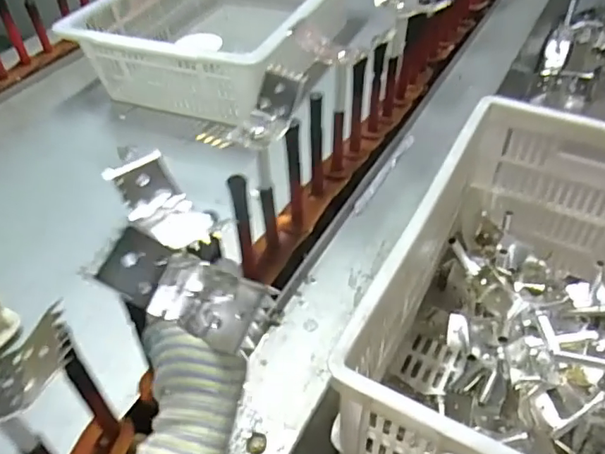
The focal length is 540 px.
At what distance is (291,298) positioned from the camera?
1.960 feet

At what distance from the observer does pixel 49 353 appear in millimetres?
312

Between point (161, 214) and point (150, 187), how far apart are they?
0.084 ft

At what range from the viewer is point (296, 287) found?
1.998 ft

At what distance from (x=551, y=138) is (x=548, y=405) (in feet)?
1.064

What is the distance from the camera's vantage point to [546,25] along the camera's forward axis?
3.762ft

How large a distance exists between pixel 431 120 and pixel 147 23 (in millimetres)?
530

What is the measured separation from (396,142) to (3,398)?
0.588 m

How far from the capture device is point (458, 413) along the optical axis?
1.930 feet

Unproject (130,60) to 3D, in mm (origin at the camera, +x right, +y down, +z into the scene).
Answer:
(-262, -252, 817)

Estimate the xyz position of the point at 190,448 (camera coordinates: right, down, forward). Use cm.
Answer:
(-6.8, 13.6, 32.9)

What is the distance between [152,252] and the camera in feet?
1.201

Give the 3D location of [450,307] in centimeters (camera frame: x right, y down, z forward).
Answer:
(20.6, 11.2, 74.7)

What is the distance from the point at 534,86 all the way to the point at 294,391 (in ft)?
2.918

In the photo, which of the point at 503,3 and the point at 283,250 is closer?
the point at 283,250

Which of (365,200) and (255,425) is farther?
(365,200)

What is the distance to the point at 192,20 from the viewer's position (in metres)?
1.052

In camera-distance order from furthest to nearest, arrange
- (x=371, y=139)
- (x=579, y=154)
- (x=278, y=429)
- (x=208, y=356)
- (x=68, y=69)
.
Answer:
(x=68, y=69) > (x=371, y=139) > (x=579, y=154) > (x=278, y=429) > (x=208, y=356)

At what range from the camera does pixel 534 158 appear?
0.705 meters

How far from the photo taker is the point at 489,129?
2.325 ft

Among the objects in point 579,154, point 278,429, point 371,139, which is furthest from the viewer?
point 371,139

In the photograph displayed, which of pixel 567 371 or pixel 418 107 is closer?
pixel 567 371
